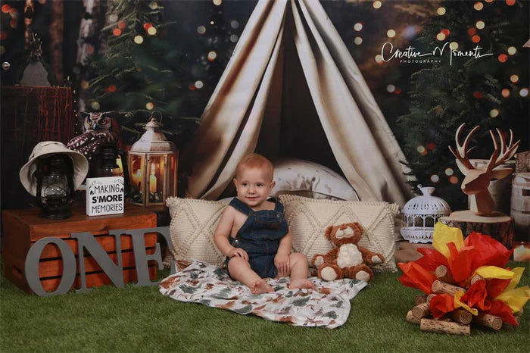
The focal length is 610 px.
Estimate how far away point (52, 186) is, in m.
2.69
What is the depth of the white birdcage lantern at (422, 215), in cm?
348.8
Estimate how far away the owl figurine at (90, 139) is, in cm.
323.8
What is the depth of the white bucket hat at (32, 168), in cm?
274.4
